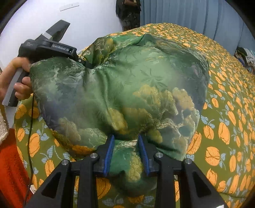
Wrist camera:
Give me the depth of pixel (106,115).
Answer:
103 millimeters
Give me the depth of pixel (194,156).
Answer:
113 millimeters
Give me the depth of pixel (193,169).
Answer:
51 millimeters
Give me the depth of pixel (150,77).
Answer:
105 millimeters
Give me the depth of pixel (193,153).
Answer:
116 millimeters
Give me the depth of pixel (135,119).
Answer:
102 millimeters
